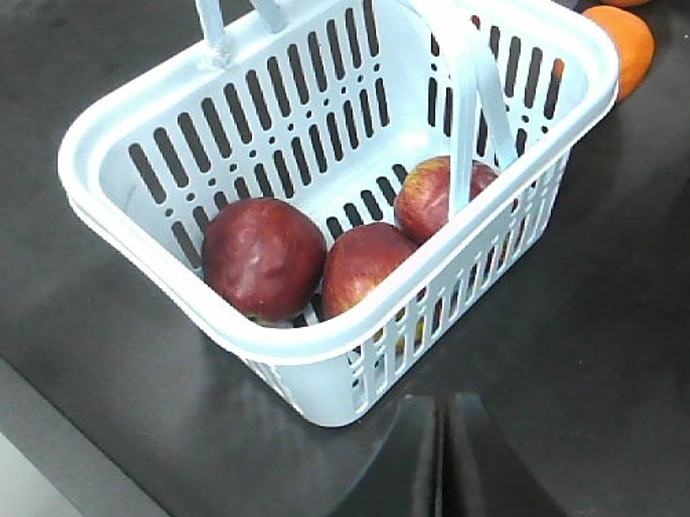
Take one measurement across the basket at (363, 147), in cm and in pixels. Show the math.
Actual size ~ 22.9 cm
Edge pixels: (195, 5), (507, 269)
Size in pixels = sqrt((507 - 195)**2 + (269 - 5)**2) = 409 px
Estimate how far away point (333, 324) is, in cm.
28.3
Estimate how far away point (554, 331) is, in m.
0.44
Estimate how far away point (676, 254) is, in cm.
48.1
